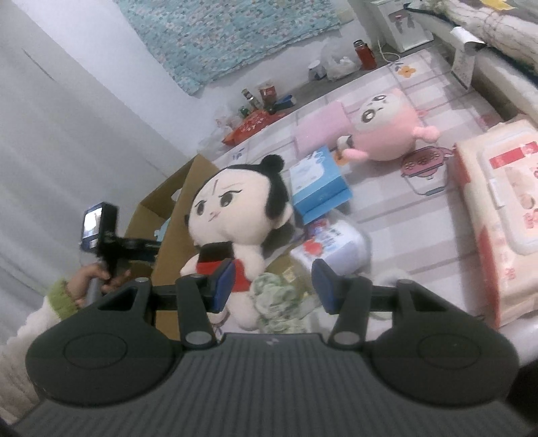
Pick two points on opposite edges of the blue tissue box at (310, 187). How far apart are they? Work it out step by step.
Physical size ≈ 7.2 cm
Edge pixels: (292, 198), (340, 170)
Apparent size = √((340 − 292)² + (198 − 170)²) = 56 px
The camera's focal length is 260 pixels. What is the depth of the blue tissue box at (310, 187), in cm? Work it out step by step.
Depth = focal length × physical size / apparent size = 260 × 7.2 / 56 = 33.4 cm
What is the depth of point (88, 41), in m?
1.11
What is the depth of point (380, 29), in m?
1.14
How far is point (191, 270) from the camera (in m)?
0.33
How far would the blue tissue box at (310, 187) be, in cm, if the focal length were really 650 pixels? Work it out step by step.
Depth = focal length × physical size / apparent size = 650 × 7.2 / 56 = 83.6 cm
